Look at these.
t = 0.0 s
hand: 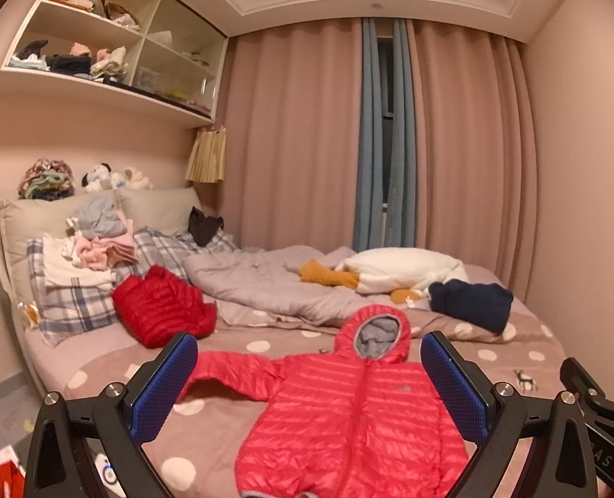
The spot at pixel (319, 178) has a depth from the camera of 1.69 meters.
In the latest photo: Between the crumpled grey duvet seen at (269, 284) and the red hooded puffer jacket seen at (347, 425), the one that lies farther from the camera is the crumpled grey duvet.
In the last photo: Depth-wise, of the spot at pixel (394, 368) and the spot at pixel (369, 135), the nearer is the spot at pixel (394, 368).
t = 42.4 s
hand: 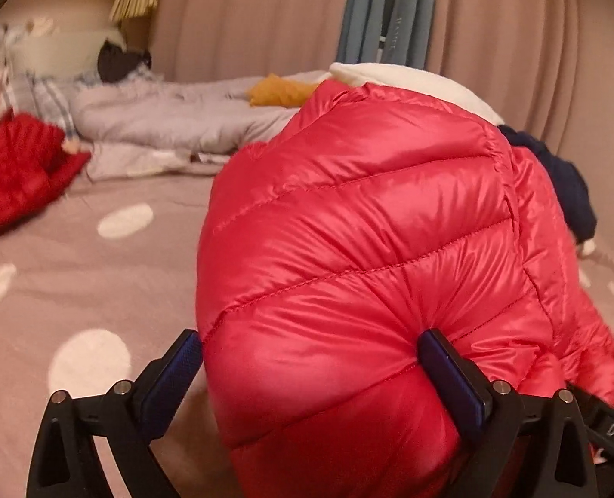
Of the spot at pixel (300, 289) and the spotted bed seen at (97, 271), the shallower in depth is the spot at pixel (300, 289).
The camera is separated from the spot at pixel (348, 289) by 0.09 meters.
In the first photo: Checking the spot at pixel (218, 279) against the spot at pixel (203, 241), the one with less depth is the spot at pixel (218, 279).
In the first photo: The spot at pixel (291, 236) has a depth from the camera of 1.81 meters.
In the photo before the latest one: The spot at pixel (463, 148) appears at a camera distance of 1.35 meters.
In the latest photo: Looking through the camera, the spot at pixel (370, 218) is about 0.10 meters away.
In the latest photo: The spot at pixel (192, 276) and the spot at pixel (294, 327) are 0.13 meters apart.
